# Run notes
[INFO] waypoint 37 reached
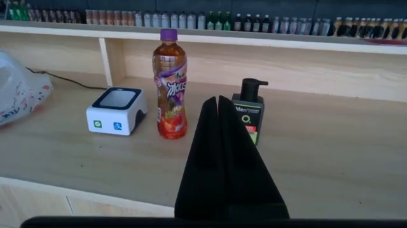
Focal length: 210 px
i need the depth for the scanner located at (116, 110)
388 millimetres
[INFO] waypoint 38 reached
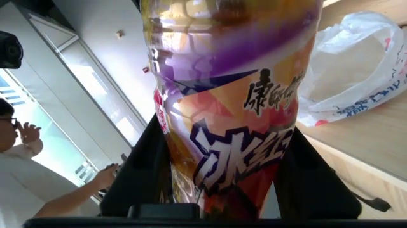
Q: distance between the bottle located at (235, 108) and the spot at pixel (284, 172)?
39 millimetres
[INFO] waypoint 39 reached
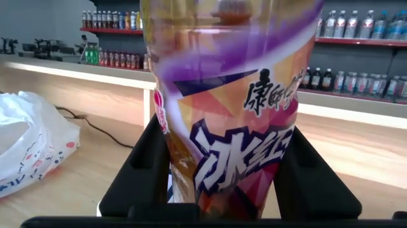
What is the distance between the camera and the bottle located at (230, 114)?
66 millimetres
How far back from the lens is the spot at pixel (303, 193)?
69 millimetres
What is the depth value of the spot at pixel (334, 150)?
443 millimetres
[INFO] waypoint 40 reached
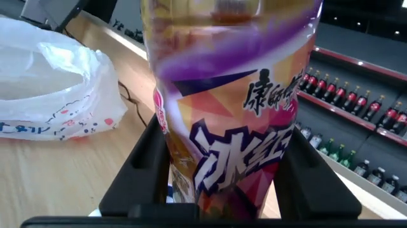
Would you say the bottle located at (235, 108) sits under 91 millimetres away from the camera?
yep
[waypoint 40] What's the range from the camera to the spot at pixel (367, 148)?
1522 millimetres
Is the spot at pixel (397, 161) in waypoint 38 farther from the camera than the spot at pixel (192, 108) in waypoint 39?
yep
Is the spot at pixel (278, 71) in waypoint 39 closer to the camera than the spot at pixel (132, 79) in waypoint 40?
yep
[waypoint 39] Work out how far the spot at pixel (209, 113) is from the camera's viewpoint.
67 millimetres
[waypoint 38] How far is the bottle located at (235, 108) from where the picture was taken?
67 millimetres
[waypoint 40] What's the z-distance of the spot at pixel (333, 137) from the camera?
1670 millimetres
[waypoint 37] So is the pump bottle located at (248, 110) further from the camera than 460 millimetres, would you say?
nope
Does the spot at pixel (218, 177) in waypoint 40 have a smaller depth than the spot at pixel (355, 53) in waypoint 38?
yep
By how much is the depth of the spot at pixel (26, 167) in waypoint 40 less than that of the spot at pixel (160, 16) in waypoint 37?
1676 millimetres
